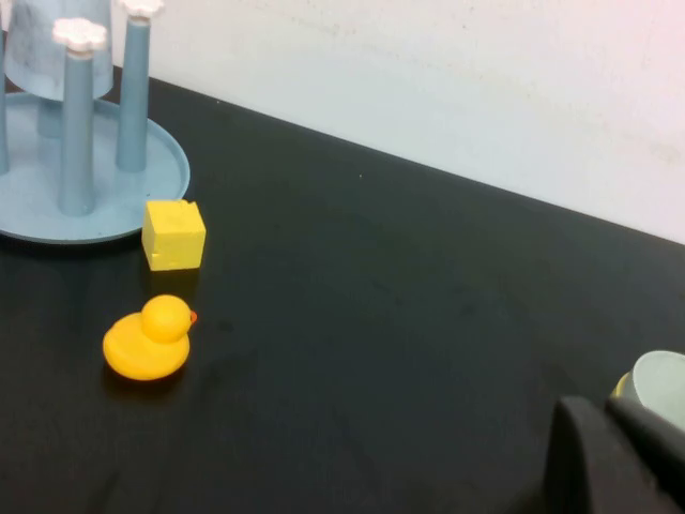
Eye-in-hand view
Depth of the spot at pixel column 442, row 454 from the viewer?
Options: 6.2 cm | 20.8 cm | 38.0 cm | 11.4 cm
Answer: 38.0 cm
Say the depth of the spot at pixel column 354, row 217.
Options: 81.1 cm | 125.5 cm | 33.8 cm | 52.3 cm
Answer: 52.3 cm
Please compute the straight-line distance between the spot at pixel column 383, row 457 and the spot at pixel column 442, row 454.
Options: 3.8 cm | 13.0 cm | 7.0 cm
Answer: 3.8 cm
The spot at pixel column 470, row 64 or the spot at pixel column 231, row 496, farther from camera?
Options: the spot at pixel column 470, row 64 | the spot at pixel column 231, row 496
Answer: the spot at pixel column 470, row 64
Not the pixel distance, the real one: how far is the spot at pixel column 157, row 29 from the spot at pixel column 470, row 64?
Options: 61.3 cm | 41.1 cm | 27.6 cm
Answer: 27.6 cm
Calculate the distance from the spot at pixel column 231, row 496 to the spot at pixel column 354, row 217.
Options: 12.4 cm | 6.0 cm | 25.9 cm
Answer: 25.9 cm
Is the camera more than 80 cm away from the spot at pixel column 383, row 457?
Options: No | Yes
Answer: No
Give me the depth of the spot at pixel column 150, row 406.
Options: 18.3 cm | 35.1 cm
Answer: 35.1 cm
